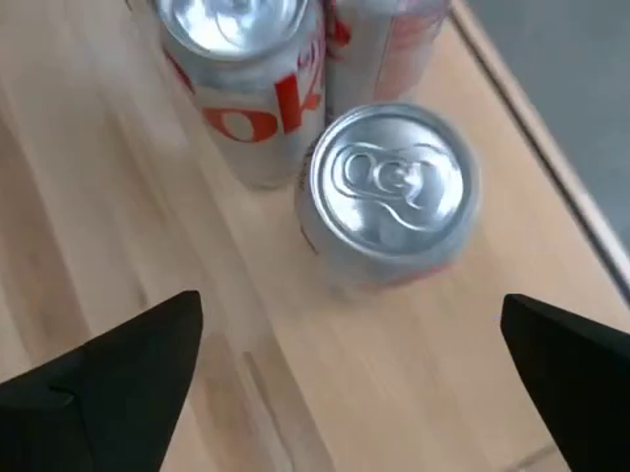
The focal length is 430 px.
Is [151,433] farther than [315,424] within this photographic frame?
No

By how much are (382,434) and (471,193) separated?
0.511 feet

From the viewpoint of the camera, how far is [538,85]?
4.217 ft

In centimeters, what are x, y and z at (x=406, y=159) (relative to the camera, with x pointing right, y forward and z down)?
(3.0, 14.0, -2.5)

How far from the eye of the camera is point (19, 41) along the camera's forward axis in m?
0.341

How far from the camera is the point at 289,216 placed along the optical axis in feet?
0.858

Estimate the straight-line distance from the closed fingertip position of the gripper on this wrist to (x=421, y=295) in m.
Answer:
0.151

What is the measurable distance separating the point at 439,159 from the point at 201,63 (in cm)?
9.0

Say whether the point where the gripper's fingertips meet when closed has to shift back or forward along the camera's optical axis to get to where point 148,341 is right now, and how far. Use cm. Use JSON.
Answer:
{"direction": "back", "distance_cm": 3.1}

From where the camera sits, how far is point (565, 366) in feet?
0.272

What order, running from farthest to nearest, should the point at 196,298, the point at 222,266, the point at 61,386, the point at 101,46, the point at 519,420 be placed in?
the point at 101,46 > the point at 222,266 > the point at 519,420 > the point at 196,298 > the point at 61,386

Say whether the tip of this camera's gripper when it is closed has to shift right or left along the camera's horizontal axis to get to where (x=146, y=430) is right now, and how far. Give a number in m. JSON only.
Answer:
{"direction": "left", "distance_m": 0.044}

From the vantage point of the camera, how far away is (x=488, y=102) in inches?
10.96

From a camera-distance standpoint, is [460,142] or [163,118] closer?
[460,142]

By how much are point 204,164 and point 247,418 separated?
16.7cm

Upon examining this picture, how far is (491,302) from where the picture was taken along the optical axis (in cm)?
25.0

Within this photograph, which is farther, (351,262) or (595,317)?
(595,317)

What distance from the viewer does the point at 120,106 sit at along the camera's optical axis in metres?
0.328

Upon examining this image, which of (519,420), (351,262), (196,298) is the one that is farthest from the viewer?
(519,420)

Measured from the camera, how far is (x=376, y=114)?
0.475ft

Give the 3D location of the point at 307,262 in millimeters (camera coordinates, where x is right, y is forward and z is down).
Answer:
(-4, 255, 16)

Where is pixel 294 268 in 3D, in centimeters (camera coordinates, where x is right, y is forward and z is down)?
(-1.2, 25.5, 1.9)

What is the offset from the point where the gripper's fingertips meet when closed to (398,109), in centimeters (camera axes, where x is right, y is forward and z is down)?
(1.6, 3.7, -6.2)

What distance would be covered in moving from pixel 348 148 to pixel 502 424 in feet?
0.617

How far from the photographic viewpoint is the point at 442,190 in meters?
0.138

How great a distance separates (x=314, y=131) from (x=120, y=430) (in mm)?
177

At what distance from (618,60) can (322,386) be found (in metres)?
1.556
